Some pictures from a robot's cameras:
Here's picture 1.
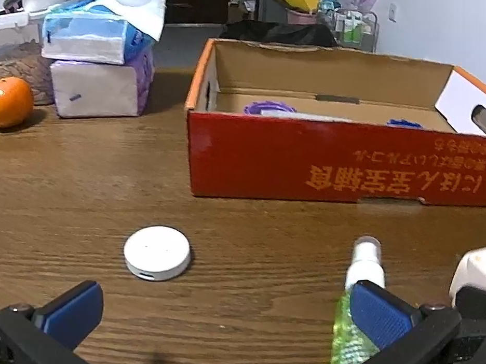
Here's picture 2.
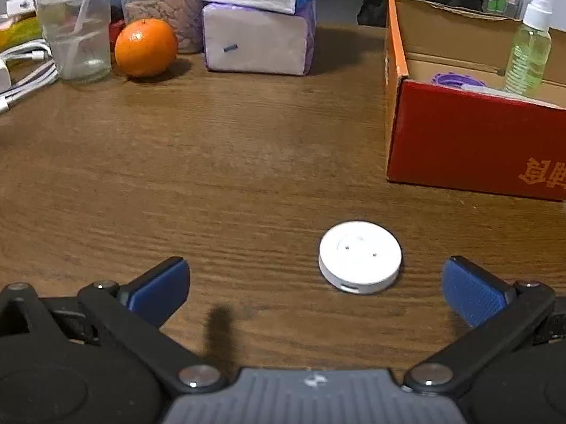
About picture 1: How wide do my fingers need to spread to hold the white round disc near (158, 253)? 4.2 centimetres
